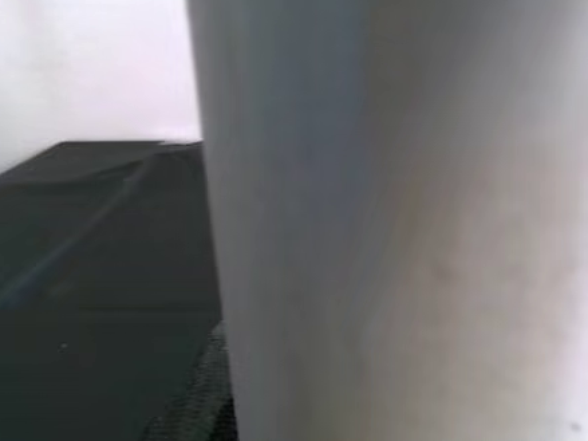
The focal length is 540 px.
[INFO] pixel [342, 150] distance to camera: 1.8 inches
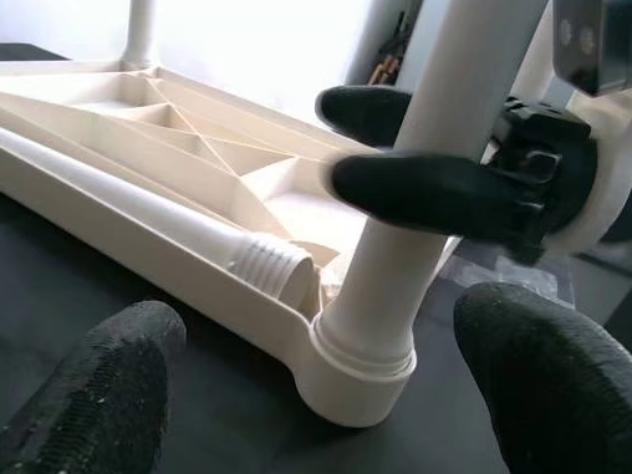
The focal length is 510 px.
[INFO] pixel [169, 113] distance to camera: 20.7 inches
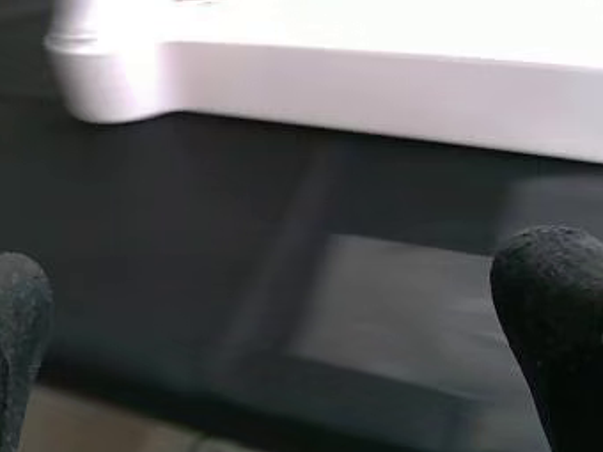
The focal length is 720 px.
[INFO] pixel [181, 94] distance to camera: 12.8 inches
